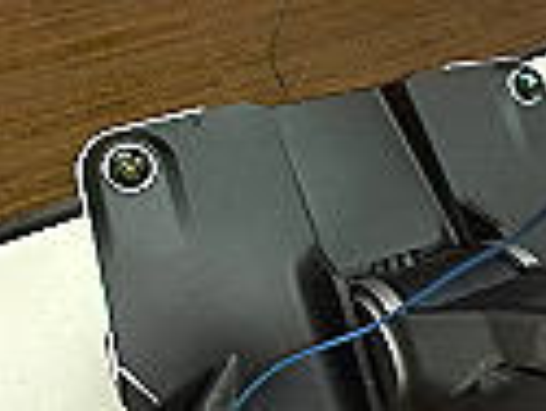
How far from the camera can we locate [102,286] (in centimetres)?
40.3

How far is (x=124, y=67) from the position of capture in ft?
2.380

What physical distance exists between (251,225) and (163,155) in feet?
0.406

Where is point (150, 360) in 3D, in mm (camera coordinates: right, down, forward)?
(-118, 151, 392)

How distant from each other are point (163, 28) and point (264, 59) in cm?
19.6

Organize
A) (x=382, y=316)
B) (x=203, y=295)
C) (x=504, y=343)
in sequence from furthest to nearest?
(x=203, y=295)
(x=382, y=316)
(x=504, y=343)

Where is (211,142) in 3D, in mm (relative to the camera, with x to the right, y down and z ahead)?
(-70, -73, 459)

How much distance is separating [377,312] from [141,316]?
230mm

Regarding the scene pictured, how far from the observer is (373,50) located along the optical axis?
851 mm

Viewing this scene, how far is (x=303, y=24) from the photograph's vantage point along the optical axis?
83.4 cm

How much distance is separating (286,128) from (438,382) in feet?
1.107

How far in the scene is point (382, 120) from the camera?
1.776 feet

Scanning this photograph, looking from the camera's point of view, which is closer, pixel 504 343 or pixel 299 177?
pixel 504 343

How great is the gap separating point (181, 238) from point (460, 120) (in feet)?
1.285

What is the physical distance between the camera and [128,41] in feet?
2.411

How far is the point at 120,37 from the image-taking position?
2.402ft

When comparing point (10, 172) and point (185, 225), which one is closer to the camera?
point (185, 225)

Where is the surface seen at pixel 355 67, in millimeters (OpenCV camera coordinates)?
(176, -291, 828)

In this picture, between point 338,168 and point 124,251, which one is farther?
point 338,168

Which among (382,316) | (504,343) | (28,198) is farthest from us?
(28,198)

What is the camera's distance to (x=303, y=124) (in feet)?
1.717

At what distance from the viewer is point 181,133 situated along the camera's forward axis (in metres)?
0.456

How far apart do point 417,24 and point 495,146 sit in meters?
0.513
